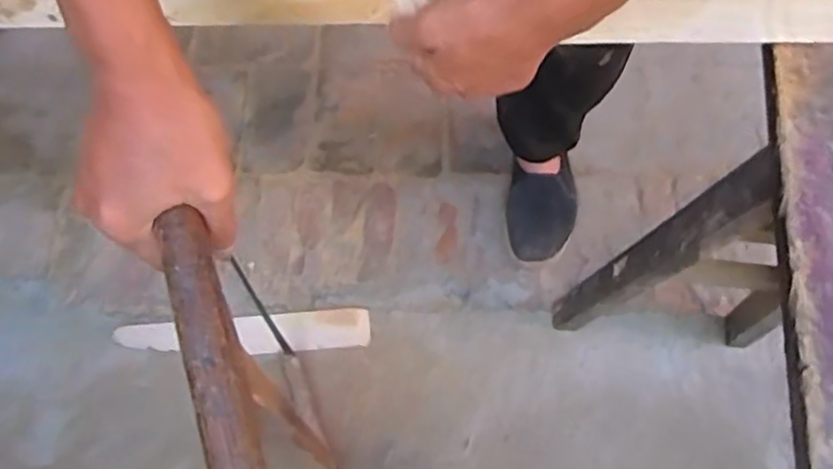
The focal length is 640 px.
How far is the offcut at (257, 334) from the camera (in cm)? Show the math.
Opposite edges: (116, 342), (369, 323)
Real size ≈ 38.0 cm
Size in the image = √((369 − 116)² + (342 − 323)²) = 254 px
Depth = focal length × real size ÷ size in the image = 640 × 38.0 ÷ 254 = 95.7 cm
